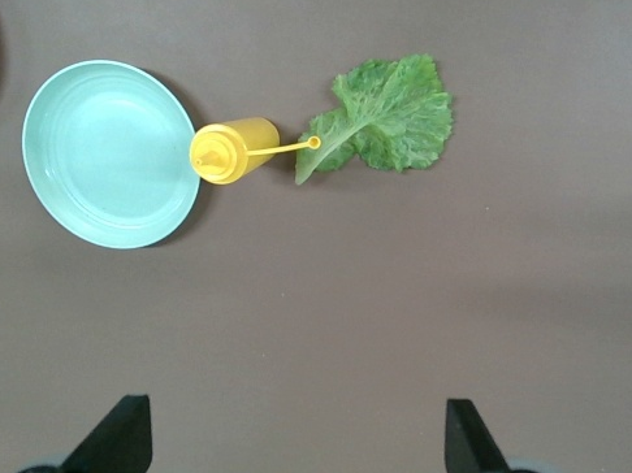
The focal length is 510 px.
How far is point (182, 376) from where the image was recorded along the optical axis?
63.0 cm

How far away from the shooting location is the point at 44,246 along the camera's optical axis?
0.609 meters

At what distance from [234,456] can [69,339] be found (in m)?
0.255

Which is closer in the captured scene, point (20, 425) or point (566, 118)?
point (566, 118)

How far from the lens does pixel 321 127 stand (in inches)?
19.57

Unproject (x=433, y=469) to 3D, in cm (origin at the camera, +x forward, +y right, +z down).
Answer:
(61.1, 14.4, 28.5)

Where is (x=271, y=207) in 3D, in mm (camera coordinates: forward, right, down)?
(552, -48, -32)

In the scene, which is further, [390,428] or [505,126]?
[390,428]

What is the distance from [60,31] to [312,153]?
301 millimetres

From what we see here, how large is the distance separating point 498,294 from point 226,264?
0.303 metres

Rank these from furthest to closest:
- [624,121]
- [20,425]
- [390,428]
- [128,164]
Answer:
[20,425]
[390,428]
[128,164]
[624,121]

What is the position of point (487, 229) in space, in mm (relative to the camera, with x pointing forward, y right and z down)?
(521, 180, -8)

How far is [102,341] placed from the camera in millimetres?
634

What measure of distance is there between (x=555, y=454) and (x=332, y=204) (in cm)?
39.4

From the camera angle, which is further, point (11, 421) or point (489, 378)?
point (11, 421)

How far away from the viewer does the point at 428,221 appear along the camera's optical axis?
529 millimetres

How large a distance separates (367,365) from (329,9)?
15.29 inches

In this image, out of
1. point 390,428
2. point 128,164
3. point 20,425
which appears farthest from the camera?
point 20,425

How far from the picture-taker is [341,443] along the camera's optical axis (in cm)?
62.1

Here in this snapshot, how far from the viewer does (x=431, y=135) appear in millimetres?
495

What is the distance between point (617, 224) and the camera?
0.498 meters

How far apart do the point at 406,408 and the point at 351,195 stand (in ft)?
0.864

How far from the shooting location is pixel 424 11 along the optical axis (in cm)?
47.3
